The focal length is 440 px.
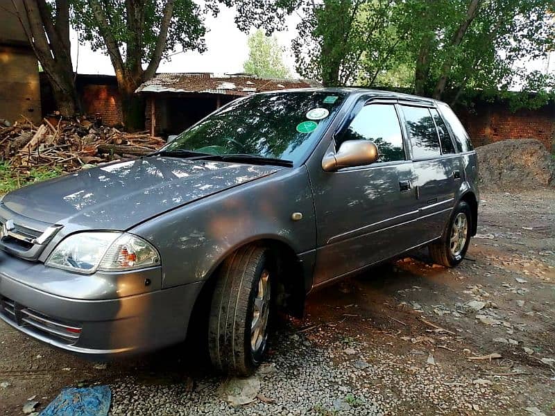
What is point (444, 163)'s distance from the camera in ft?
13.6

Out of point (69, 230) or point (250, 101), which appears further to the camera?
point (250, 101)

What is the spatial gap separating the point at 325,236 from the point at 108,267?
136 cm

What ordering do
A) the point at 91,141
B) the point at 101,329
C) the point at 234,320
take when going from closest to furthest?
the point at 101,329
the point at 234,320
the point at 91,141

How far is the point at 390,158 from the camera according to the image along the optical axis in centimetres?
345

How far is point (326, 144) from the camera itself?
2.86 metres

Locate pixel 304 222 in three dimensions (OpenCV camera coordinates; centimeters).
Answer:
(16, 9, 264)

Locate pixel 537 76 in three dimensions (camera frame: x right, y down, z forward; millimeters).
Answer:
(10721, -5425, 18219)

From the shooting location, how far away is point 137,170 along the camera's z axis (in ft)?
9.32

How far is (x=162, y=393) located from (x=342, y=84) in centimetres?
1731

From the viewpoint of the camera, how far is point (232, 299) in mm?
2299

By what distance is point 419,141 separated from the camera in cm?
389

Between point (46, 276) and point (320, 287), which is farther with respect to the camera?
point (320, 287)

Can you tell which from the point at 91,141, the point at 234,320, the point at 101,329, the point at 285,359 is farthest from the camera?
the point at 91,141

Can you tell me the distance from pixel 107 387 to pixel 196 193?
115 centimetres

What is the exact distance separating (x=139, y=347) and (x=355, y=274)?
1730 mm

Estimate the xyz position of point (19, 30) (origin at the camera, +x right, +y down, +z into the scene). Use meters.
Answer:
(-8.78, -6.02, 14.99)

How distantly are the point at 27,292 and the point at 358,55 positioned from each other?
17104 mm

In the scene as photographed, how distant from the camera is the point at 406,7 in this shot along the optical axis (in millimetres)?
14922

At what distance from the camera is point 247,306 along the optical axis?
2316mm

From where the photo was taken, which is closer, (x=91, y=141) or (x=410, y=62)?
(x=91, y=141)

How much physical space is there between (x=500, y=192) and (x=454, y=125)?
7.59m

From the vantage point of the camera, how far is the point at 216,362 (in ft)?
7.81
